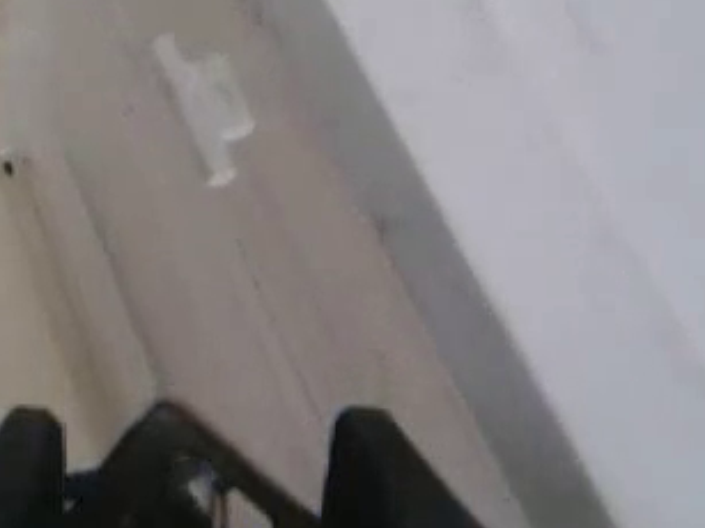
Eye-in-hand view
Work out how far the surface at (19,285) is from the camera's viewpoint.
34.2 centimetres
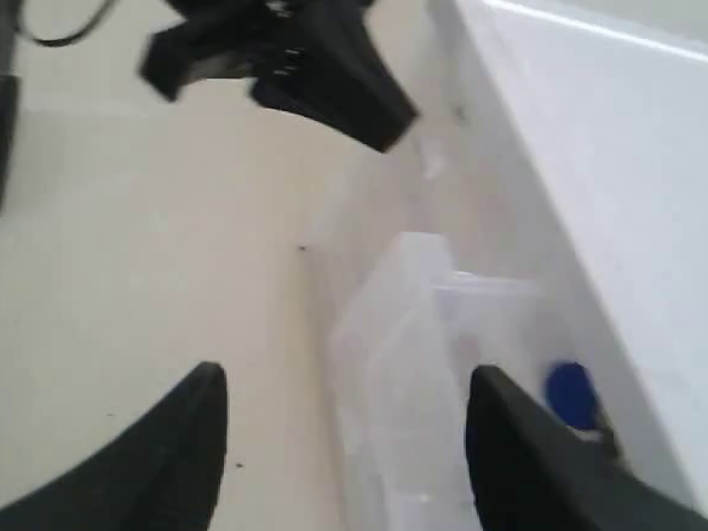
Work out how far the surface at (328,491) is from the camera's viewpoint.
35.5 centimetres
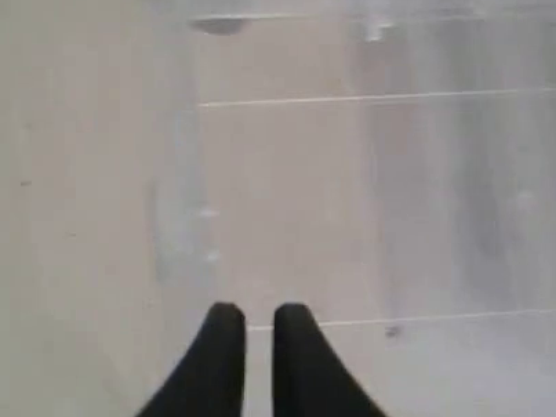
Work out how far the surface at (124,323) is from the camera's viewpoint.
30.9 centimetres
